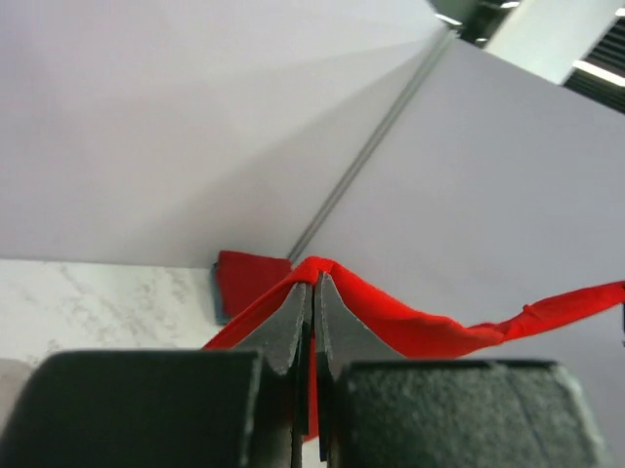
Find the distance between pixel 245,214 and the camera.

109.5 cm

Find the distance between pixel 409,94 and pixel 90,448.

121.0 cm

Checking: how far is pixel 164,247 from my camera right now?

101.0 cm

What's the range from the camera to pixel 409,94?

112.2 cm

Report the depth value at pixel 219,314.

102.4 cm

